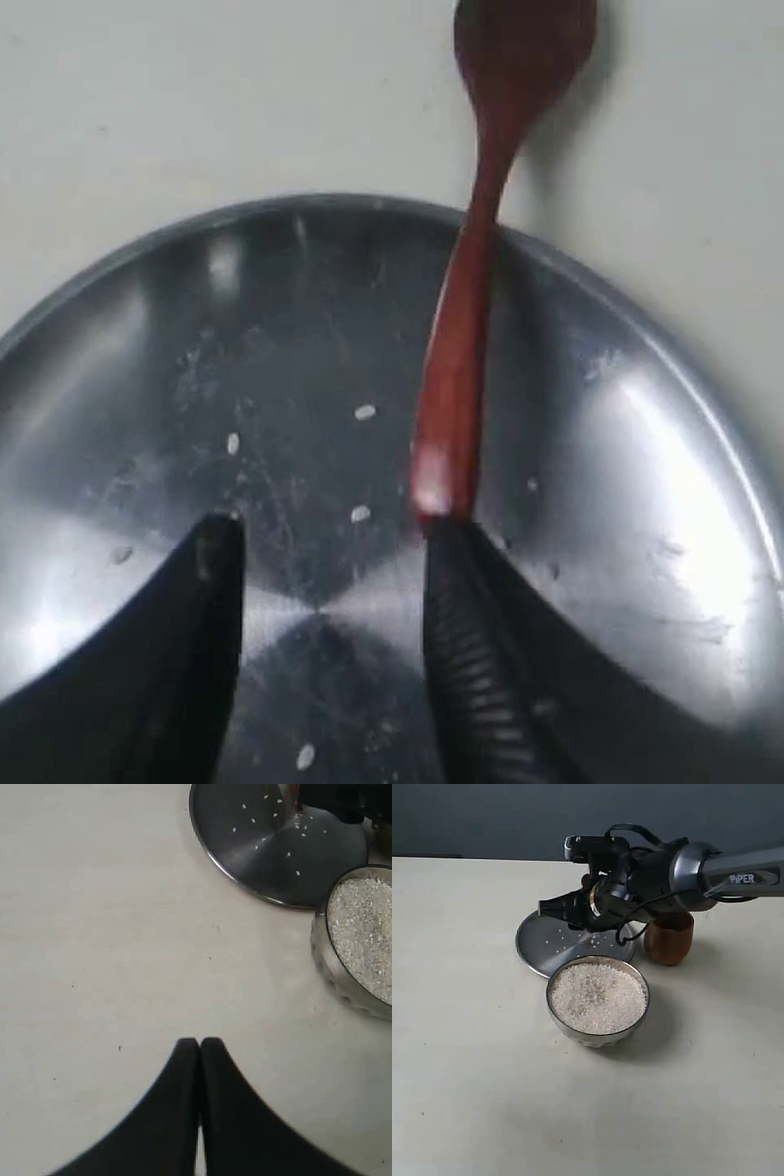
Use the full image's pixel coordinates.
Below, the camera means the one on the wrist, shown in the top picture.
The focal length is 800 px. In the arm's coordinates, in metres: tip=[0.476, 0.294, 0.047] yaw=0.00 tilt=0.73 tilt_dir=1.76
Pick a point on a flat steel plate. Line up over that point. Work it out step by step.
Flat steel plate: pixel (69, 488)
Spot straight below the gripper: (381, 602)
Error right in the image ≈ -0.073 m
Error up in the image ≈ 0.025 m
Image right, in the arm's axes = (cos(yaw), sin(yaw)) = (cos(0.00), sin(0.00)) = (1.000, 0.000)
Image up, in the arm's axes = (-sin(yaw), cos(yaw)) = (0.000, 1.000)
Move = error right × image right + error up × image up = -0.073 × (1.000, 0.000) + 0.025 × (0.000, 1.000) = (-0.073, 0.025) m
Target = tip + move = (0.476, 0.294) + (-0.073, 0.025) = (0.403, 0.319) m
Distance to move = √((-0.073)² + 0.025²) = 0.077 m
Lined up already (within 0.02 m)? 0.077 ≥ 0.02, so no
